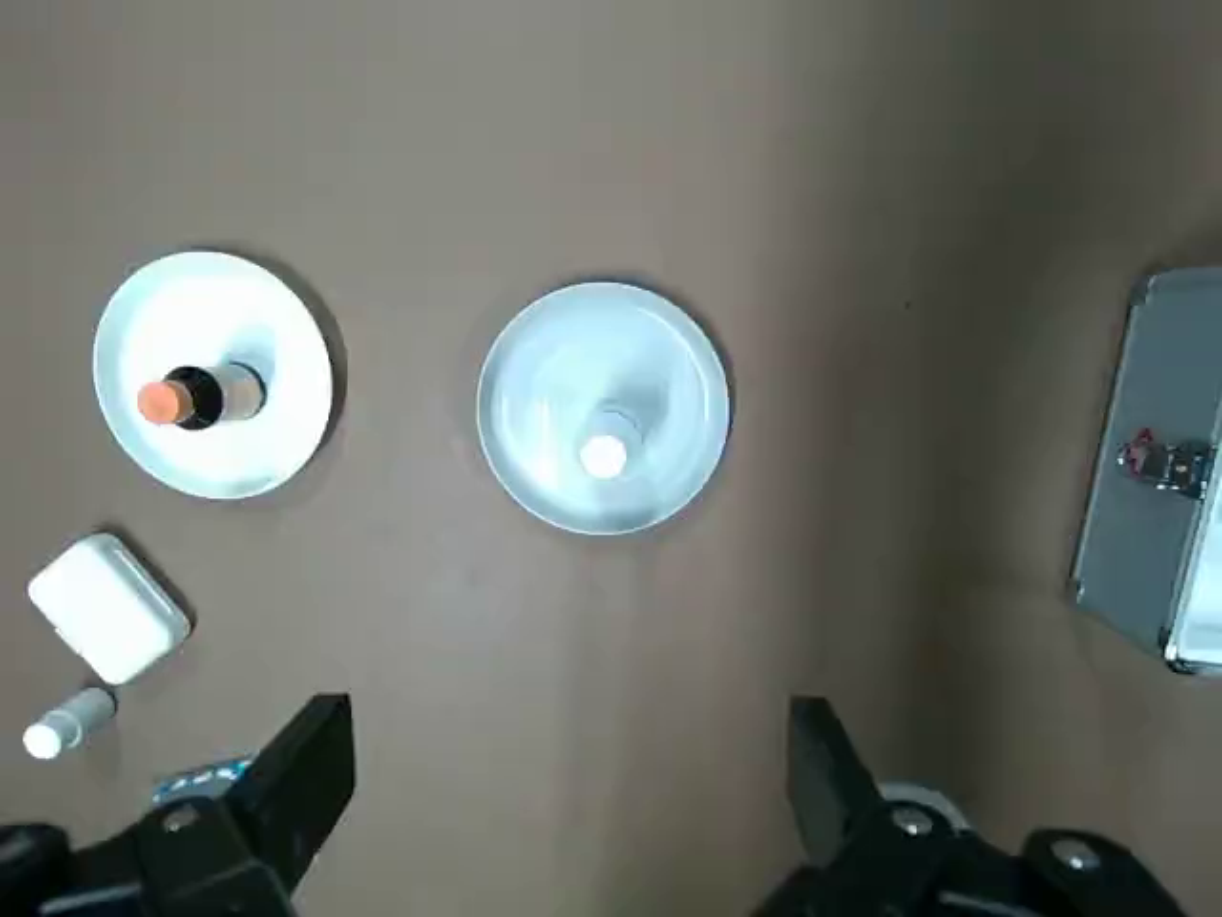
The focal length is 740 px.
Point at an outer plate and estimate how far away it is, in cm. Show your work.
Pixel: (193, 306)
Endpoints: (212, 253), (212, 497)
Apparent size = 497 − 253 = 244 px
Actual size ≈ 18.4 cm
Depth = focal length × actual size / apparent size = 740 × 18.4 / 244 = 55.8 cm
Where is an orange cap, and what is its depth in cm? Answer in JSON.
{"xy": [163, 402], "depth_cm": 47.1}
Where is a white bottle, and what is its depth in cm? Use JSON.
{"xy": [62, 730], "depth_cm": 57.5}
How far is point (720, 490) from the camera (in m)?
0.566
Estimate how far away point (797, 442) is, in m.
0.557
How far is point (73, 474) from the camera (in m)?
0.589
